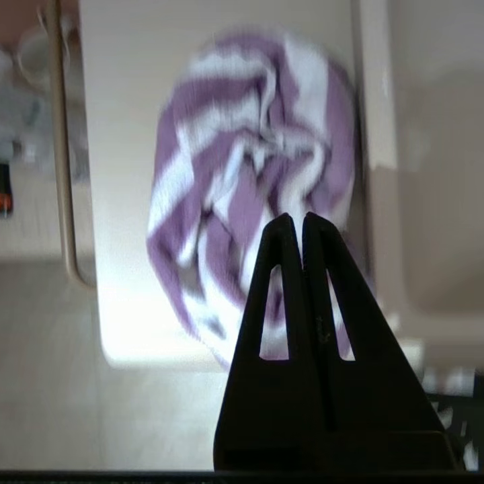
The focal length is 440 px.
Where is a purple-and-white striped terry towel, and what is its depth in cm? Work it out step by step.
Position in the image: (254, 158)
Endpoints: (153, 188), (348, 207)
Size in the image = sqrt((348 - 153)**2 + (207 - 188)**2) = 196 px
True size ~ 12.5 cm
Depth = focal length * true size / size in the image = 440 * 12.5 / 196 = 28.1 cm
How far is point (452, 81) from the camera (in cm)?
31.0
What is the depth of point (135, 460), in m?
1.292
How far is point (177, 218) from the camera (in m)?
0.283
